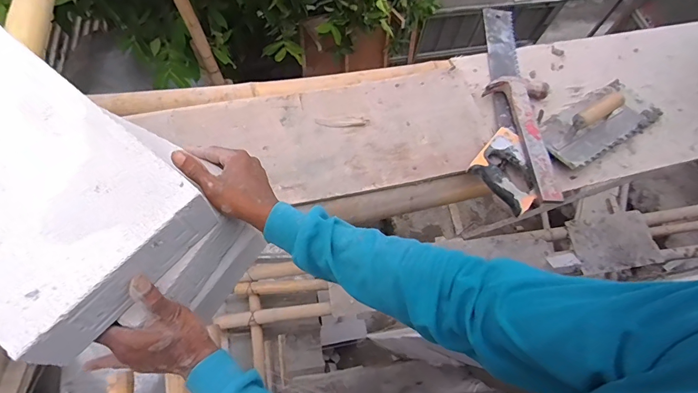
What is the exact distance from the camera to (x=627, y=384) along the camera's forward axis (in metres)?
0.244

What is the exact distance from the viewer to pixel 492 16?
0.849 metres

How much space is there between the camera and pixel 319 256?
0.428 metres

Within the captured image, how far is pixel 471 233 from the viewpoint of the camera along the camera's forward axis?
7.834ft

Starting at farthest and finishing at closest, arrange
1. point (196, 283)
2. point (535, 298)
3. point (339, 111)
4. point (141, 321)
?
point (339, 111), point (196, 283), point (141, 321), point (535, 298)

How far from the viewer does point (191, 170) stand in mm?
446

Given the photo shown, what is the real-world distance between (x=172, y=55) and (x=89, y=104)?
7.120 ft

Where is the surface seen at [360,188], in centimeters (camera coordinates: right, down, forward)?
(1.9, -1.3, 64.0)

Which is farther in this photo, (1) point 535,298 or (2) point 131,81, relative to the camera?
(2) point 131,81

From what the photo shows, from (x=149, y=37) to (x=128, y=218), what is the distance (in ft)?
8.088

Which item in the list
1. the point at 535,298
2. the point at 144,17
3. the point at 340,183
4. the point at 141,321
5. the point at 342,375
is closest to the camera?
the point at 535,298

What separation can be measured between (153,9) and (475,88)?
2.223 meters

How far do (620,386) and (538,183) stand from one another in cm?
40.1

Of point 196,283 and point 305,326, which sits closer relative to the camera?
point 196,283

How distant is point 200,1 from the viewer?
85.82 inches

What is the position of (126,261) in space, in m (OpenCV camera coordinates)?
(-0.203, 0.059, 0.356)

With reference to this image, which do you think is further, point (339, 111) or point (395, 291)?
point (339, 111)

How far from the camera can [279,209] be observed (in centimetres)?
43.7

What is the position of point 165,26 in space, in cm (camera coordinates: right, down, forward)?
(-109.0, -101.1, 231.4)

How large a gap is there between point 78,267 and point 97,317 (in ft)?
0.180

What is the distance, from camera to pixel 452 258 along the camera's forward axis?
41.3 centimetres

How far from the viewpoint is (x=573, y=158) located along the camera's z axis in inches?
25.74

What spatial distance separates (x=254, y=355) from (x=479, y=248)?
149.9cm
